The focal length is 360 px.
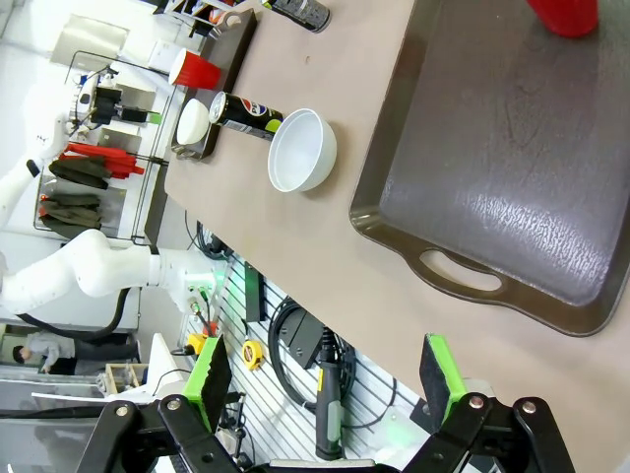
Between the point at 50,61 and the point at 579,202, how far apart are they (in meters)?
4.306

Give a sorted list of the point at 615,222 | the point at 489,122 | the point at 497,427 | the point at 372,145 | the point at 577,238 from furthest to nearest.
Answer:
the point at 372,145 > the point at 489,122 > the point at 577,238 > the point at 615,222 > the point at 497,427

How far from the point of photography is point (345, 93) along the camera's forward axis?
468 mm

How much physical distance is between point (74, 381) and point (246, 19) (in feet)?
13.350

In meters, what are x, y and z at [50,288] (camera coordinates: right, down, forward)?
(-0.642, 0.105, 0.693)

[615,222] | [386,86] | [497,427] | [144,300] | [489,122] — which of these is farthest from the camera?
[144,300]

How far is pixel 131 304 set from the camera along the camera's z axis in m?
4.044

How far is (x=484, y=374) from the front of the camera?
283 mm

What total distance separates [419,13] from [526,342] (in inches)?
14.81

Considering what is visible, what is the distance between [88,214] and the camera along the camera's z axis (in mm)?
3509

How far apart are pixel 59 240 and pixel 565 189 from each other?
14.964ft

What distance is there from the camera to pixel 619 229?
205 millimetres

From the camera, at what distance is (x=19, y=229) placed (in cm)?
310.5

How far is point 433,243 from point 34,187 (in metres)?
4.302

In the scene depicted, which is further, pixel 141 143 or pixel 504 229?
pixel 141 143

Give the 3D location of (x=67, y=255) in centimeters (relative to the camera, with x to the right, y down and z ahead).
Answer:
(-61.9, 2.7, 74.0)

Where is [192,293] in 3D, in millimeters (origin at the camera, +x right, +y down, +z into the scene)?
(-346, 136, 955)

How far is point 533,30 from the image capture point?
0.262 meters

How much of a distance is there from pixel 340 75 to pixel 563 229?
37.2 cm

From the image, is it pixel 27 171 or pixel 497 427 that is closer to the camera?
pixel 497 427

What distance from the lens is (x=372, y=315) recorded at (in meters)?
0.390

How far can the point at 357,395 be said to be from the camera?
0.578 m

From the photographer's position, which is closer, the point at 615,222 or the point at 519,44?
the point at 615,222
